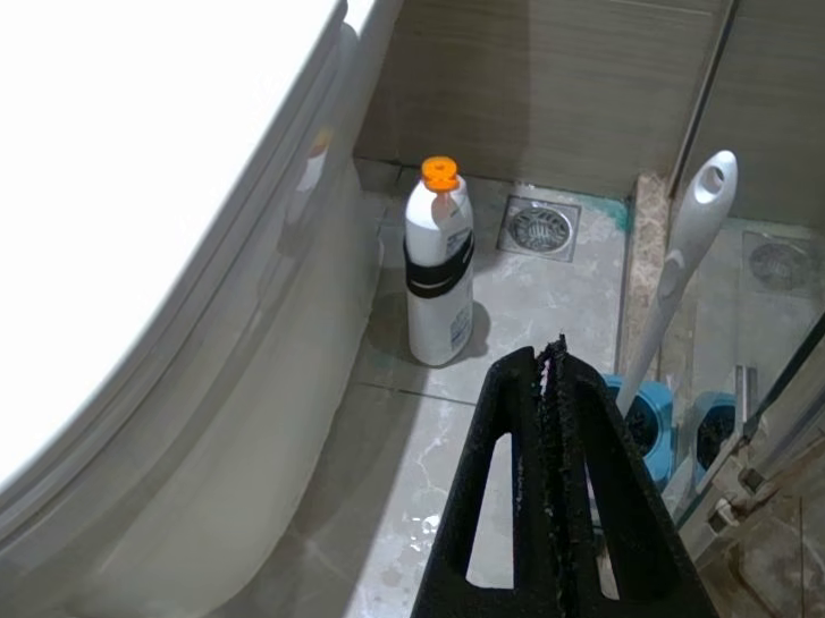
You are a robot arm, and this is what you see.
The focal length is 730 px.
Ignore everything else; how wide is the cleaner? 68 mm
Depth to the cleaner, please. 703 mm
